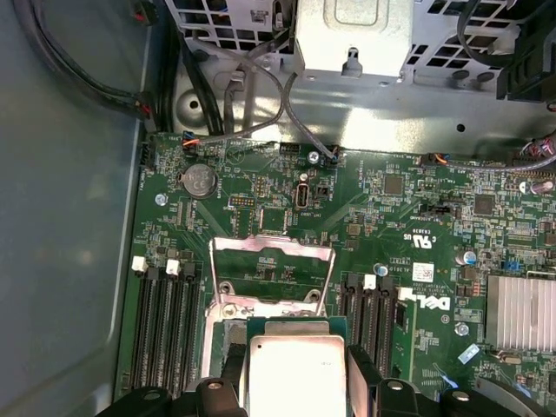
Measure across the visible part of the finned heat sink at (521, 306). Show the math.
True span ≈ 4.1 cm
Edges: (519, 349), (523, 278)
Span in pixels = √((523 − 519)² + (349 − 278)²) = 71 px
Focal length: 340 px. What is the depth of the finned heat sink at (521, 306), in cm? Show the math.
Distance = focal length × true span / span in pixels = 340 × 4.1 / 71 = 19.6 cm
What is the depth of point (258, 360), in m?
0.141
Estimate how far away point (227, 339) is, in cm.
20.3
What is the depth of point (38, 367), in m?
0.145
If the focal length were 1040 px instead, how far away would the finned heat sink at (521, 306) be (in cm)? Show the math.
Distance = focal length × true span / span in pixels = 1040 × 4.1 / 71 = 60.1 cm
